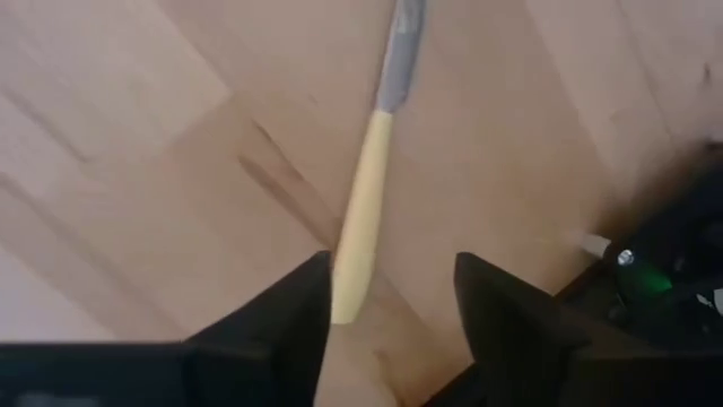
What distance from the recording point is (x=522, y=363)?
6.8cm

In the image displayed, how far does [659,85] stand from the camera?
0.681 ft

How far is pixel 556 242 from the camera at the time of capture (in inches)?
8.72

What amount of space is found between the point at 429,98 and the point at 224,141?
102 millimetres

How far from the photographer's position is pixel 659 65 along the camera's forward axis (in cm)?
20.4

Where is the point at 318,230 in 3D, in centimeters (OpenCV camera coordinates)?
(-2.2, 1.5, 18.9)

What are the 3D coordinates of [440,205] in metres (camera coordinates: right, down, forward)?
(0.043, 0.002, 0.199)

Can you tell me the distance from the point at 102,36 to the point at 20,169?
0.067 metres

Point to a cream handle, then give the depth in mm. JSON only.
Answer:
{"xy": [359, 227], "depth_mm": 193}

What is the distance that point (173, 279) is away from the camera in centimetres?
18.1

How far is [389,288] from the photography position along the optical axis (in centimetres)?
20.7

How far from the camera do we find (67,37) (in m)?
0.145

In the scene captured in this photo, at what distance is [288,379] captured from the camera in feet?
0.198

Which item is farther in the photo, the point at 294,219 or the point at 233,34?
the point at 294,219

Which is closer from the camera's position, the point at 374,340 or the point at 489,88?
the point at 489,88

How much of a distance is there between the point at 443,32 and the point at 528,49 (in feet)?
0.156

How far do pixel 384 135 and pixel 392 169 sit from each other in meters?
0.018

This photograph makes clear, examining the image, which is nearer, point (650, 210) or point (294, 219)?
point (294, 219)
